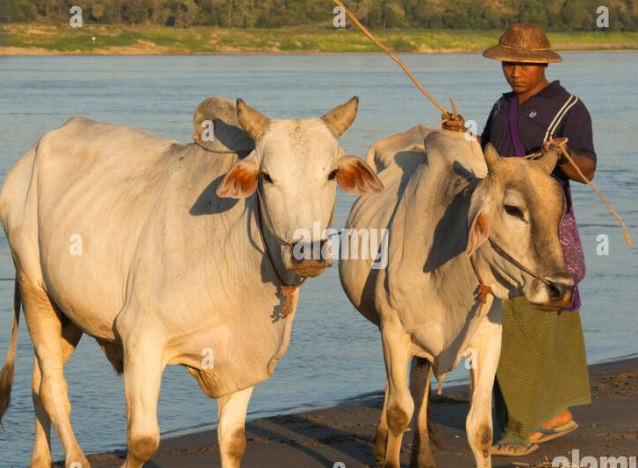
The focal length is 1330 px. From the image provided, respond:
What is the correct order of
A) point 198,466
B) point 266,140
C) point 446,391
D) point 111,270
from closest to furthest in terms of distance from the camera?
1. point 266,140
2. point 111,270
3. point 198,466
4. point 446,391

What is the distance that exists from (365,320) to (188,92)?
38349mm

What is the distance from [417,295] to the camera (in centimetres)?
608

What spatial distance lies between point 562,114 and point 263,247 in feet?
7.16

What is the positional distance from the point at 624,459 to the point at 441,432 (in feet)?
4.45

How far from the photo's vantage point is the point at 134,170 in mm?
6085

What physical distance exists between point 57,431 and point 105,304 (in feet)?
2.93

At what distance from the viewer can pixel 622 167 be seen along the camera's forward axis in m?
25.6

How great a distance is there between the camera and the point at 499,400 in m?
7.27

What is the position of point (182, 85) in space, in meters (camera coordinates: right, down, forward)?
(-5.70, -6.23, 55.98)

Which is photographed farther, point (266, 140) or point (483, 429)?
point (483, 429)

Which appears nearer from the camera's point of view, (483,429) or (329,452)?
(483,429)

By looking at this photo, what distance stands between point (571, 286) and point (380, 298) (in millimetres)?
1362

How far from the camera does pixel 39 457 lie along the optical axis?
6520 millimetres

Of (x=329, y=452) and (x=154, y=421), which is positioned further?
(x=329, y=452)

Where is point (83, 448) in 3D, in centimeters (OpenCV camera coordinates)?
(-140, 127, 785)

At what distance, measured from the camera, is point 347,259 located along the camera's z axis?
6.80m

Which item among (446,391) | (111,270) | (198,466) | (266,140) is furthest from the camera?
(446,391)

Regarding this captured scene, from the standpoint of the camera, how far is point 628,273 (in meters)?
14.7

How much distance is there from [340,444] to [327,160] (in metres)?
3.28

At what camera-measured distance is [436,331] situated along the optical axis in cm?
608

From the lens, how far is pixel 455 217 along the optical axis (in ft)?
19.4

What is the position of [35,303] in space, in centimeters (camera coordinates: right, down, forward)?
(-138, 34, 649)
